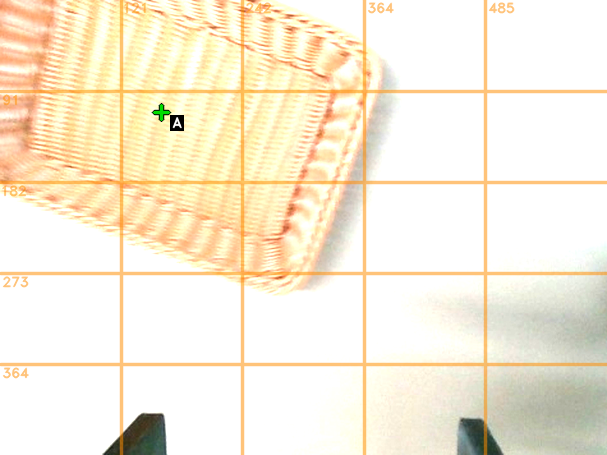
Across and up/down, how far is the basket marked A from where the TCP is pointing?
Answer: 17.0 cm left; 17.7 cm up
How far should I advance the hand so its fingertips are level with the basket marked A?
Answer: 33.9 cm
